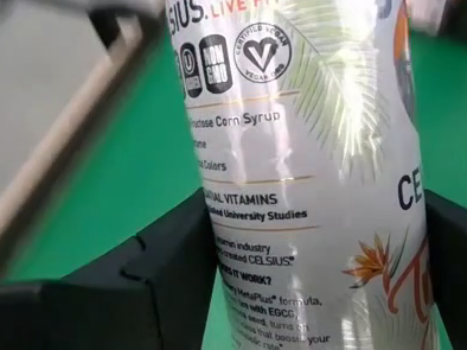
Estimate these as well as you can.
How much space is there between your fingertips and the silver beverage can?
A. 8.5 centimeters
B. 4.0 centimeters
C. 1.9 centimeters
B
